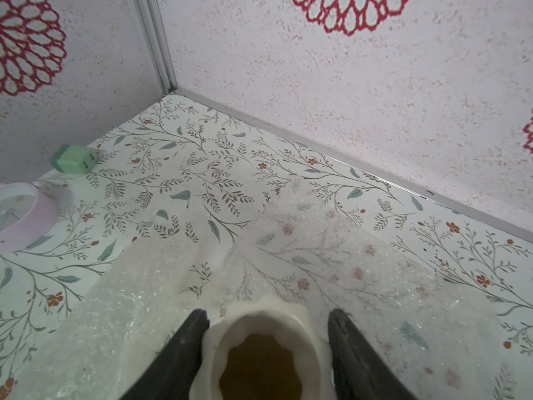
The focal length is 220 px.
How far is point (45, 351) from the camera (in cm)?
17.0
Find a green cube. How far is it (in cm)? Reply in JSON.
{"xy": [75, 159], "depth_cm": 35.2}
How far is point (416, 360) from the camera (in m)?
0.241
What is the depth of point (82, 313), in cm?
18.9
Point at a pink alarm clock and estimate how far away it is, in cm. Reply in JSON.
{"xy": [6, 215], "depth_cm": 29.3}
